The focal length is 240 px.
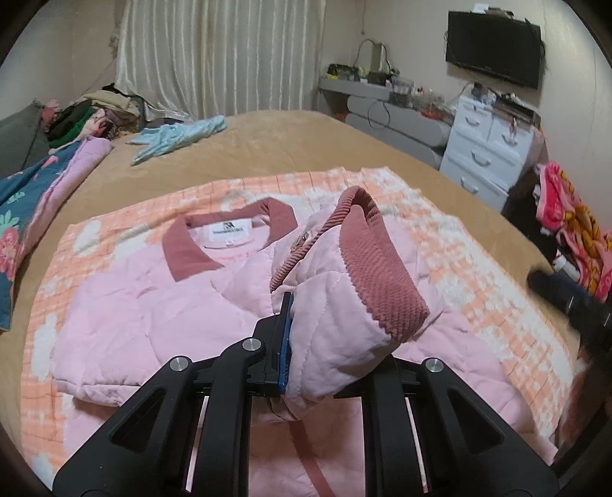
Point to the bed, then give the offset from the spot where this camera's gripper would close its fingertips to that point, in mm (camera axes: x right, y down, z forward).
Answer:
(291, 137), offset (-59, -474, 778)

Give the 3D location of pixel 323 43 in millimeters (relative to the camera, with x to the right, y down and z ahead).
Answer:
(209, -2344, 2016)

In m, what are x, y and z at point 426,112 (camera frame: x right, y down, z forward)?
(0.868, -0.940, 1.336)

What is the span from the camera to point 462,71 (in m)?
1.105

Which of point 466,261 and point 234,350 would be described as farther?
point 466,261

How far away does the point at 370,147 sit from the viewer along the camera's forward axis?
870mm

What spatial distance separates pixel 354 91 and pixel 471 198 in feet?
5.935

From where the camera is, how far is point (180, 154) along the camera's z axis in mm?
767

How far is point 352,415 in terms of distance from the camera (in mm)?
181

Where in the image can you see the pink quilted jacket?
(160, 305)

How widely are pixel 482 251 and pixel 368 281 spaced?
0.499m

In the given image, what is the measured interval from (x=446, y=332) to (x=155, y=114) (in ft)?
8.807

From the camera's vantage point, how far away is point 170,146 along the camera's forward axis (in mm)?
786

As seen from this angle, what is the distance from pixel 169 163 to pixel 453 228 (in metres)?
0.896

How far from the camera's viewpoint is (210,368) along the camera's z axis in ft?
0.226

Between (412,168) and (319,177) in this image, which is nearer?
(319,177)

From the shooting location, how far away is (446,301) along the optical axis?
30.6cm

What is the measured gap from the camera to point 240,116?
4.182 feet

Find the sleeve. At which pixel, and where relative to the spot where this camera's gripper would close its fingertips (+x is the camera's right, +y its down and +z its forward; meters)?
(344, 305), offset (0.012, -0.016, -0.062)

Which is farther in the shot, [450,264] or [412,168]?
[412,168]
